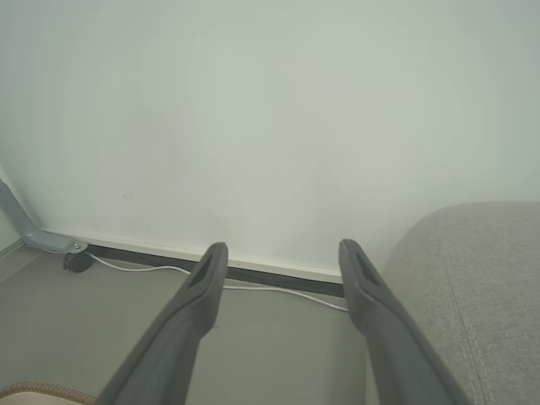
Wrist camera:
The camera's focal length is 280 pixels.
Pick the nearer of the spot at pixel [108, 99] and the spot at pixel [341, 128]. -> the spot at pixel [341, 128]
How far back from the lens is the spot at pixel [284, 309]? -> 60.6 centimeters
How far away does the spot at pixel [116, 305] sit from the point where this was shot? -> 65.2 centimeters
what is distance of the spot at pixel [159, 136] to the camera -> 54.9 centimeters
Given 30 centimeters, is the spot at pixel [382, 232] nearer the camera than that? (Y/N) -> N
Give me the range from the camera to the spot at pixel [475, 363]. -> 15.5 centimeters
